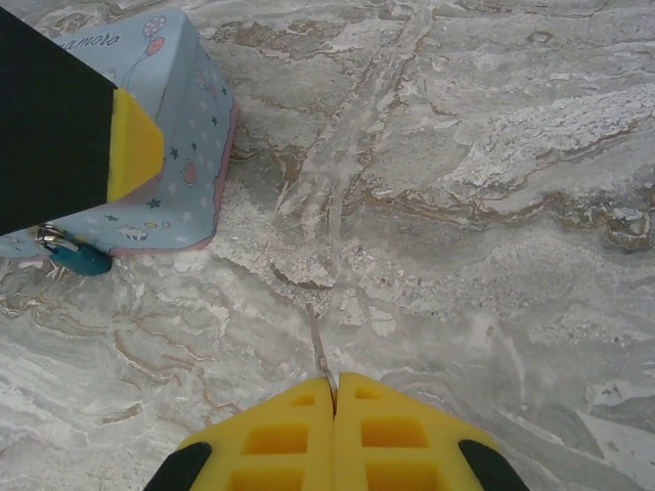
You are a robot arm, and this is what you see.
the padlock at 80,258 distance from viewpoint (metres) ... 0.24
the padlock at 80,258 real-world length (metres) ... 0.05
